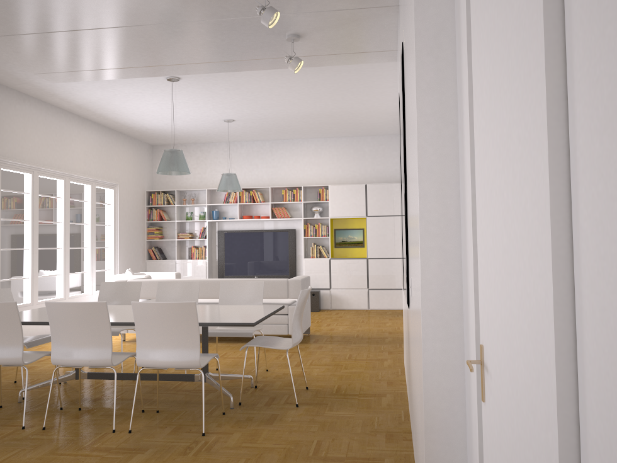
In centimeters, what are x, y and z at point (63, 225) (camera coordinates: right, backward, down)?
(-386, -879, -10)

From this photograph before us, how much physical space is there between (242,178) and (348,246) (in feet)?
8.75

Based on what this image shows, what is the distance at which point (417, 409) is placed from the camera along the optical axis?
2.79 meters

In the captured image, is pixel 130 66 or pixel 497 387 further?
pixel 130 66

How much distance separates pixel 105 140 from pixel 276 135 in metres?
3.23

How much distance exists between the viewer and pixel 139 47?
561 cm

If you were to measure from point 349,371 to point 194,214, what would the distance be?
22.9ft

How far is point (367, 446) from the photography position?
3.63m

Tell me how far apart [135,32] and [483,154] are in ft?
15.0

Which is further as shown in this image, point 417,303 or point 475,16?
point 417,303

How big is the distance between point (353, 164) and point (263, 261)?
2718 millimetres

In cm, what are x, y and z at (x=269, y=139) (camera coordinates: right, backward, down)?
(-82, -1163, -192)

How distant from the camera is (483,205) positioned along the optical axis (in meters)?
1.53

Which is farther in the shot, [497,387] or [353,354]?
[353,354]

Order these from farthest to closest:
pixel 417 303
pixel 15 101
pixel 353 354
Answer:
pixel 15 101
pixel 353 354
pixel 417 303

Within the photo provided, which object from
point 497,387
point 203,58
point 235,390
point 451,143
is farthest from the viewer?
point 203,58

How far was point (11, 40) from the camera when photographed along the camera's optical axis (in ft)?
17.6

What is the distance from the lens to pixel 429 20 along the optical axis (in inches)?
88.7

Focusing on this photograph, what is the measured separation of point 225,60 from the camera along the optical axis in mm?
6037

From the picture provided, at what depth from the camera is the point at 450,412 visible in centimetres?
221

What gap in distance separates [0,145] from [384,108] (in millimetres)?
5640

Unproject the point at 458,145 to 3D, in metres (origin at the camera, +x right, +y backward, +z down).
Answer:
(0.60, -2.23, -0.34)

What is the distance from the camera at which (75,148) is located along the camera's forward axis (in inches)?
359
